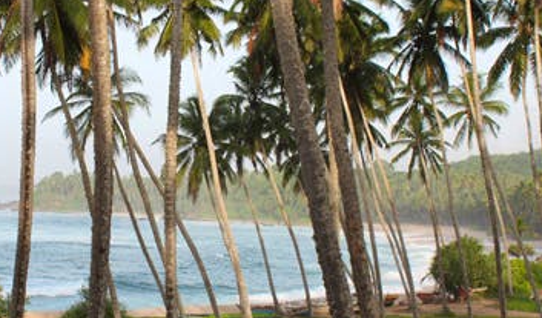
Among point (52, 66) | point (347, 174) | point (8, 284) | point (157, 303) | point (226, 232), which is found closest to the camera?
point (347, 174)

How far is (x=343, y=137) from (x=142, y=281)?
54.3 m

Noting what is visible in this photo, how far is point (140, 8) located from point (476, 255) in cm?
2678

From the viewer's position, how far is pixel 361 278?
21.9 feet

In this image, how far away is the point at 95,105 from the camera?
750 centimetres

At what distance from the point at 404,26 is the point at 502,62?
3265 millimetres

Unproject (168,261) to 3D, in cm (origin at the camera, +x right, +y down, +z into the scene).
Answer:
(-181, 178, 1073)

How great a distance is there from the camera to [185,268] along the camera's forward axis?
73027mm

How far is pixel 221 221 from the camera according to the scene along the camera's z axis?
17795 millimetres

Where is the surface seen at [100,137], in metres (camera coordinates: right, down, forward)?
(-2.08, -0.26, 7.36)

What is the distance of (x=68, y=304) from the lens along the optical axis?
42.6m

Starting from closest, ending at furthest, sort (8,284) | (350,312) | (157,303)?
(350,312) → (157,303) → (8,284)

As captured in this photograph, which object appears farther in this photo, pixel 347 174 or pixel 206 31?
pixel 206 31

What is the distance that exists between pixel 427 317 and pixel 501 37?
1449cm

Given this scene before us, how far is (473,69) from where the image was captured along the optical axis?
657 inches

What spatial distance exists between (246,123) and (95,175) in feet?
63.8

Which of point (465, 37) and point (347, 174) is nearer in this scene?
point (347, 174)

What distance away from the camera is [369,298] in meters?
6.67

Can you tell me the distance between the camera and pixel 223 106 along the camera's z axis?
27.9 m

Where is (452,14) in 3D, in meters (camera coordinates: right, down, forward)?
(5.52, -4.51, 20.08)

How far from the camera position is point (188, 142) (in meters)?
27.7

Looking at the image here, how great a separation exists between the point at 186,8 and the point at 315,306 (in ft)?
78.8

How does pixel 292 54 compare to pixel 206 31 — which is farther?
pixel 206 31
